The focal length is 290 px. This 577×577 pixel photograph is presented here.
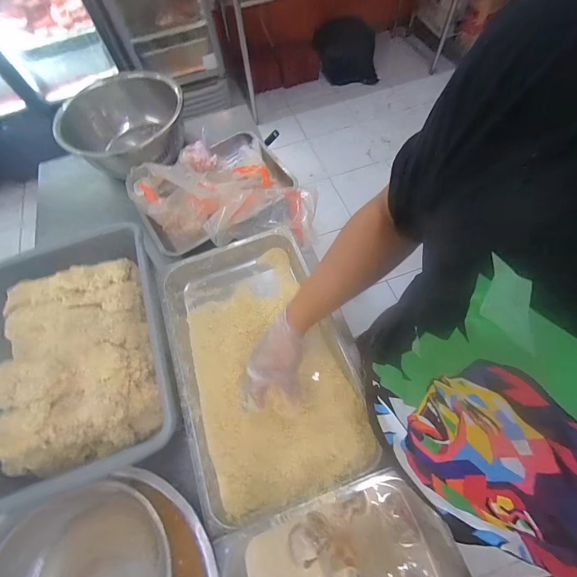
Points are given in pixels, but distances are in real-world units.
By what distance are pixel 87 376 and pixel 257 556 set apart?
39.3cm

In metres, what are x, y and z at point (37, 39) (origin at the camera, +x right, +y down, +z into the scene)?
(-1.302, -1.291, 1.525)

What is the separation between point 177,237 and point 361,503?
0.685 m

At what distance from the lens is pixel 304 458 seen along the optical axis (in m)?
0.503

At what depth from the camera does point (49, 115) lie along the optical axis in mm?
1801

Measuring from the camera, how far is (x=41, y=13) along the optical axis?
1.583m

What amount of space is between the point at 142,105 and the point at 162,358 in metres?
0.823

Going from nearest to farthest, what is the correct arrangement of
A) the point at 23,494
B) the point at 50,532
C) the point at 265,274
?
the point at 23,494 → the point at 50,532 → the point at 265,274

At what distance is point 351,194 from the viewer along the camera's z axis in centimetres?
195.2

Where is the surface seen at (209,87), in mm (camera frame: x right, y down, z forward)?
(-537, -1376, 2009)

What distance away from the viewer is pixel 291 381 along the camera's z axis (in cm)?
46.3

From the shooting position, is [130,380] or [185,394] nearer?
[130,380]

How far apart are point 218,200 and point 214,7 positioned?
6.822ft

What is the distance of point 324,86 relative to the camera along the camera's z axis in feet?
7.315

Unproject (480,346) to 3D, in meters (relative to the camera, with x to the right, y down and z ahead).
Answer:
(0.131, 0.040, 0.201)

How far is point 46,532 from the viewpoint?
45.5 cm

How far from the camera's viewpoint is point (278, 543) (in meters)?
0.473

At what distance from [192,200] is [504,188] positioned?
61.8cm

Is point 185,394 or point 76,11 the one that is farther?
point 76,11

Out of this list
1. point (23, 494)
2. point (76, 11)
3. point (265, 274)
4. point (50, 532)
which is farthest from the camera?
point (76, 11)

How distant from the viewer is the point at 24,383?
0.466 metres

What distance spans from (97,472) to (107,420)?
0.230 ft
